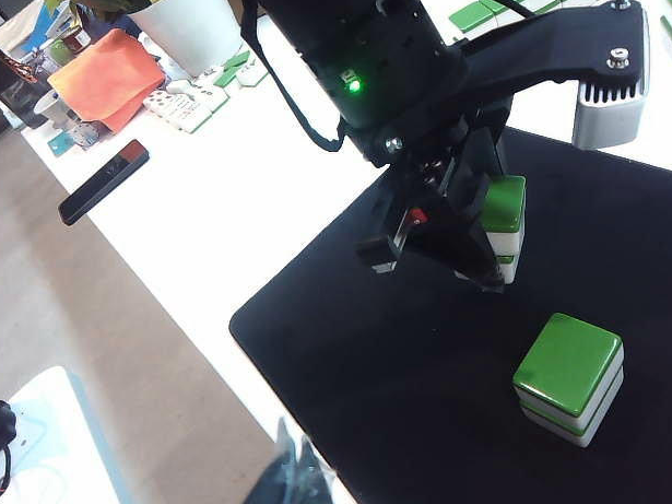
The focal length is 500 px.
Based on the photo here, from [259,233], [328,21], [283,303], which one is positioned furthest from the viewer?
[259,233]

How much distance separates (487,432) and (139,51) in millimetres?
826

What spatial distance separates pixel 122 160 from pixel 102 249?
5.768ft

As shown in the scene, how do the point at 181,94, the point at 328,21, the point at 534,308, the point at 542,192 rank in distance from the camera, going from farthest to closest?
the point at 181,94, the point at 542,192, the point at 534,308, the point at 328,21

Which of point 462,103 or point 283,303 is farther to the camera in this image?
point 283,303

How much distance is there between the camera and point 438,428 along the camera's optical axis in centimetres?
28.5

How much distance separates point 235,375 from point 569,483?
0.794ft

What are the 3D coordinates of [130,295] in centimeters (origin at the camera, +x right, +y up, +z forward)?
(-80.6, -17.1, 196.8)

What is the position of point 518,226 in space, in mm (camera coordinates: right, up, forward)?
(92, 13, 249)

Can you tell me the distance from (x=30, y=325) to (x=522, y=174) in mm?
2362

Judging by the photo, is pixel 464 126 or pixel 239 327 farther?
pixel 239 327

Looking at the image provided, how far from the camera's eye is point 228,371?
39.5 cm

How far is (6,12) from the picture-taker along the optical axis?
131.02 inches

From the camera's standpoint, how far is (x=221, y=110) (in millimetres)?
727

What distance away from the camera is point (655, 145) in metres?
0.341

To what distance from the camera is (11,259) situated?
2.725m

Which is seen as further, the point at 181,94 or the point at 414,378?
the point at 181,94

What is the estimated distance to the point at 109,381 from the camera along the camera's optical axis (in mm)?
1693

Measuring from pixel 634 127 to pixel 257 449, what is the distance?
1.226m

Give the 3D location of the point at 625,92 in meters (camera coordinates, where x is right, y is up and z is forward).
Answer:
(0.100, 0.055, 0.170)

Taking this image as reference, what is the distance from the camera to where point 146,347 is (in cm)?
171.2

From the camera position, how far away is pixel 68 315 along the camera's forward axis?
2.086 meters

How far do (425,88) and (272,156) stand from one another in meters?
0.383
